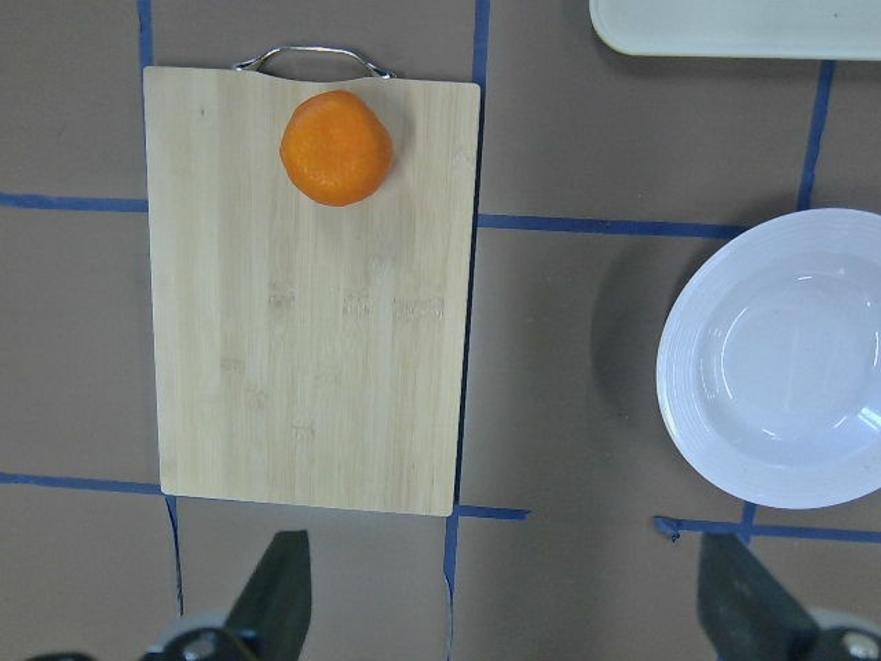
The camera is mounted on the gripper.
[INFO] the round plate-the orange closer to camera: orange
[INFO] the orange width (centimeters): 6.8
